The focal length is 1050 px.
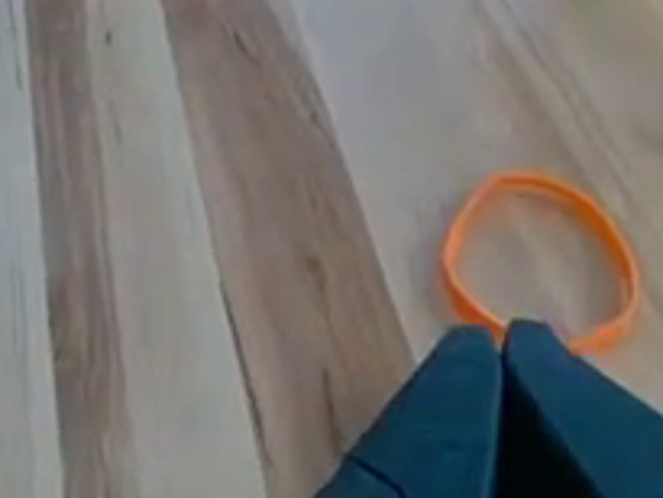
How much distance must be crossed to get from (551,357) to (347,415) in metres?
0.168

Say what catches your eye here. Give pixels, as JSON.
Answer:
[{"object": "orange rubber band", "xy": [535, 253]}]

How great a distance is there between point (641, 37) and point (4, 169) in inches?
8.65

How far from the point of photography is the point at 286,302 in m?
0.280

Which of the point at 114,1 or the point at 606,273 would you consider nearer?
the point at 606,273

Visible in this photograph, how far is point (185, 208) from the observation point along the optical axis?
11.77 inches

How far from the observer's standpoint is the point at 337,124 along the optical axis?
32.5cm

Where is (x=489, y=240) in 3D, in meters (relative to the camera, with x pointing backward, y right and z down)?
(-0.299, 0.046, -0.002)

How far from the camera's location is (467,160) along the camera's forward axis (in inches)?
12.56

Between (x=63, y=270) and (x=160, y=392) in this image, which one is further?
(x=63, y=270)

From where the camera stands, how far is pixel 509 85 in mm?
343

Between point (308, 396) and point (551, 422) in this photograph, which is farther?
point (308, 396)

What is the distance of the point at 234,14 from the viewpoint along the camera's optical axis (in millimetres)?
356

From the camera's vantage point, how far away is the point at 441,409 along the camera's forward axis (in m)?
0.082

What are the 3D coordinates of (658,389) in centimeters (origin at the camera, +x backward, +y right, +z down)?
(-27.0, 8.5, 3.7)

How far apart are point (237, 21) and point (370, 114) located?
6.1 cm

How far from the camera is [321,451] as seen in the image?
0.253m

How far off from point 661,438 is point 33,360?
0.211 m
